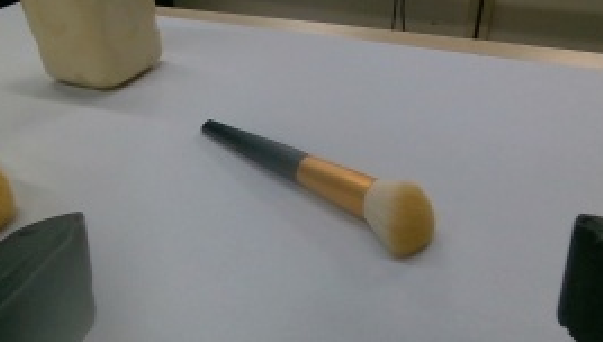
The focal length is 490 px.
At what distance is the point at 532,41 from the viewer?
1.421m

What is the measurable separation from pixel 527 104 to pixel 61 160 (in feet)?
1.031

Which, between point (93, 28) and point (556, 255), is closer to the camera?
point (556, 255)

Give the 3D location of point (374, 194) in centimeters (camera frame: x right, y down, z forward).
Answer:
(3.4, 1.1, 23.0)

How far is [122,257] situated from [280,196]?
8.7 centimetres

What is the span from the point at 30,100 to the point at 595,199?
39.5 centimetres

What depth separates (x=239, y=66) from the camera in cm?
42.7

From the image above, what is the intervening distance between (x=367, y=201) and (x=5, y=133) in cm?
26.6

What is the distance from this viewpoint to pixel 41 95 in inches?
15.40

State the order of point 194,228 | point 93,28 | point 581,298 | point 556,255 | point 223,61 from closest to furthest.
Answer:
point 581,298 → point 556,255 → point 194,228 → point 93,28 → point 223,61

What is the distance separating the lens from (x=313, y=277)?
0.214 meters

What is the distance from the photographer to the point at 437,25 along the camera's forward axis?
148.6 cm

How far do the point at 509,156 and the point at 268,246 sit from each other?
0.156 metres

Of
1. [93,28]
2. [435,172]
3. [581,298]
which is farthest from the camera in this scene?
[93,28]

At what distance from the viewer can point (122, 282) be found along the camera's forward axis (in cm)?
21.4

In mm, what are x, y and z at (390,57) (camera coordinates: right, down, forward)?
(76, -97, 431)

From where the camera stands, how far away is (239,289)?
210mm

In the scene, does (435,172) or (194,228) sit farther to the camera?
(435,172)

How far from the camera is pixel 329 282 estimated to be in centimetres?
21.2

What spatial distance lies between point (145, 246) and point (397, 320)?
12.4 centimetres

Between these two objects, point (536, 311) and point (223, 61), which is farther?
point (223, 61)

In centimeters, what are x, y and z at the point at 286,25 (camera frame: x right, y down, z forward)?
(-1.8, -17.0, 58.4)

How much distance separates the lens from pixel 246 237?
0.238 m
